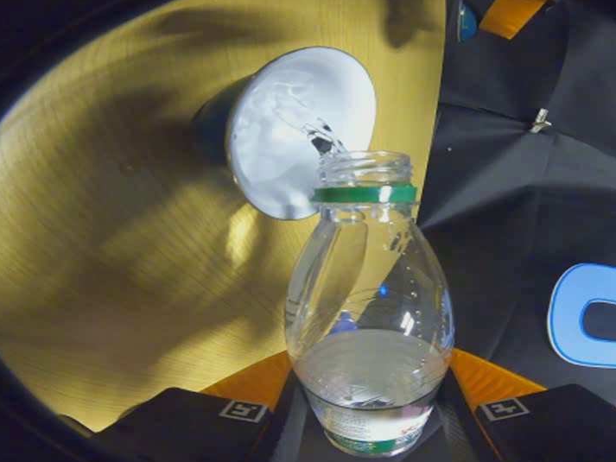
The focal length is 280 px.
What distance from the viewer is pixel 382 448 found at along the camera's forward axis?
8.8 cm

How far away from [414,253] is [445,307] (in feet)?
0.085

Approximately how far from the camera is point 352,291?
0.083 m

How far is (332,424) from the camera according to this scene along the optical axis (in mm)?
93

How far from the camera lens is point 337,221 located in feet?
0.291

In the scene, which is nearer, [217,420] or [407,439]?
[217,420]

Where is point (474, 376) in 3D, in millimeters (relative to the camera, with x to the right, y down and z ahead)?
(64, 64, 83)

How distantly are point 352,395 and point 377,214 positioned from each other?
7.1cm

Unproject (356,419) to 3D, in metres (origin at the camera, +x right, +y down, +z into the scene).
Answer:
(0.015, 0.080, 0.084)

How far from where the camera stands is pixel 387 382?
0.080m

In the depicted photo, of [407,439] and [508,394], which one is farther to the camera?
[407,439]

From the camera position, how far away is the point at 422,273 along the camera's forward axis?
0.275ft

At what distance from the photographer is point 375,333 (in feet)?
0.267

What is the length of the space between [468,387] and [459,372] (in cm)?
1.2

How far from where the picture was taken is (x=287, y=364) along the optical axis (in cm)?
11.3

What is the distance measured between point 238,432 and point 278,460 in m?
0.018

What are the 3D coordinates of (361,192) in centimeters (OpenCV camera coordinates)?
(1.5, -1.3, 8.2)

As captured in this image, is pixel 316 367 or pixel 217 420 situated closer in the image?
pixel 217 420

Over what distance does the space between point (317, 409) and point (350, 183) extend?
0.102m

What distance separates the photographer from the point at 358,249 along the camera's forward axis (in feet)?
0.276

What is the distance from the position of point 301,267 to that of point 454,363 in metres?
0.081
